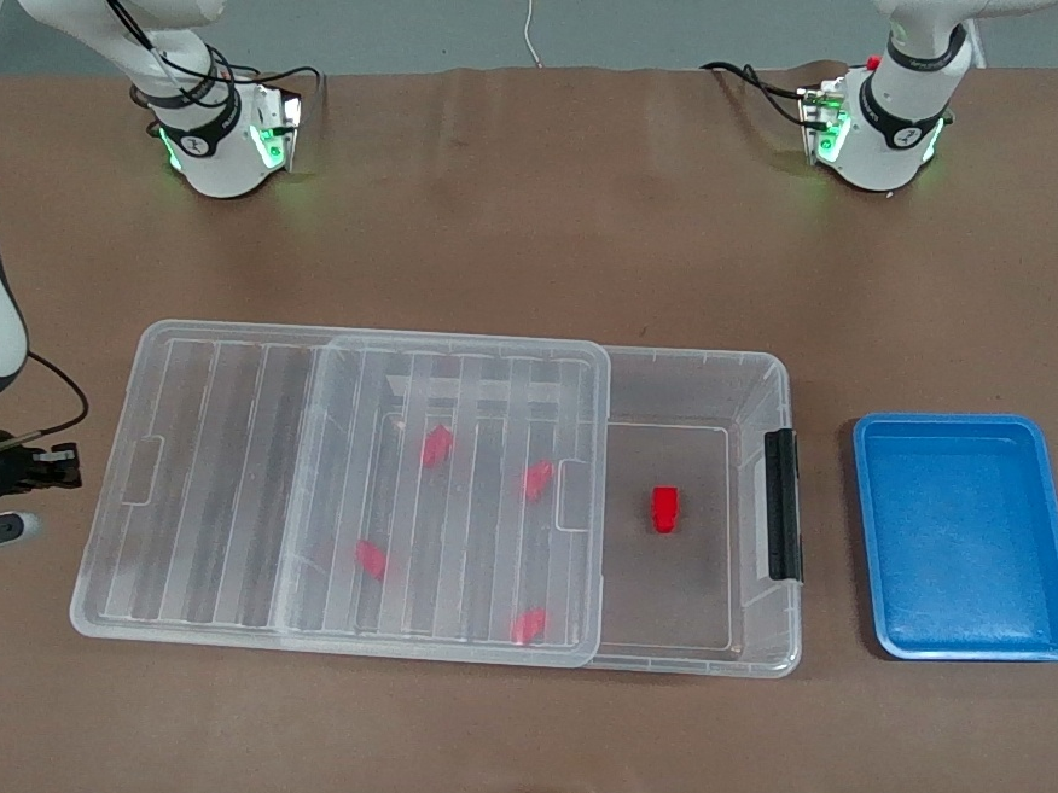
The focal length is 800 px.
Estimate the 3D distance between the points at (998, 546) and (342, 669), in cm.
89.0
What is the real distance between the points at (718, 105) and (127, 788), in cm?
134.2
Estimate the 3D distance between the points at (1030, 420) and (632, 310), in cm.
58.2
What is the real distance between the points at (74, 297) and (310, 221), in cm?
38.1
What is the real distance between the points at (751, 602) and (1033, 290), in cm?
66.4
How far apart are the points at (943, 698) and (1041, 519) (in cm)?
28.4
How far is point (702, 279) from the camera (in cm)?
123.5
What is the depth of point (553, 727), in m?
1.010
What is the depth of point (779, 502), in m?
0.920
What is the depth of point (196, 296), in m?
1.238
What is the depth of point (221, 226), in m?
1.294
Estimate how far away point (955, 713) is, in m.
1.000
